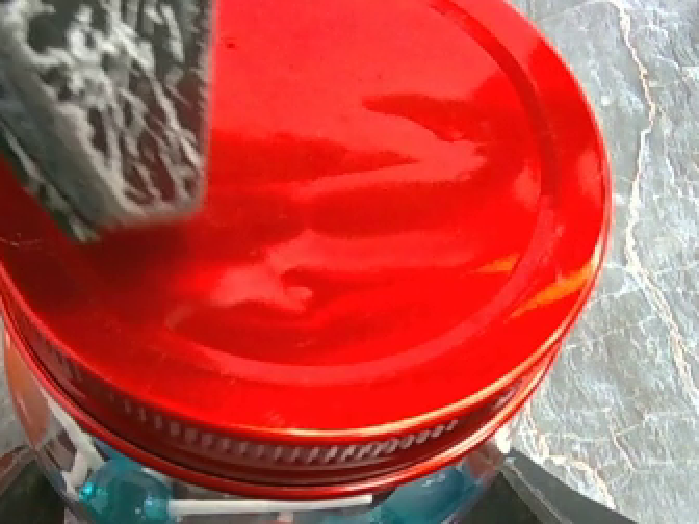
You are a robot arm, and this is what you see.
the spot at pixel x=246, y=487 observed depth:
7.5 cm
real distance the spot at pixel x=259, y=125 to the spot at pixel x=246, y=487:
3.5 cm
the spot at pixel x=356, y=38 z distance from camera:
8.9 cm
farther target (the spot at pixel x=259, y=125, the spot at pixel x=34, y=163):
the spot at pixel x=259, y=125
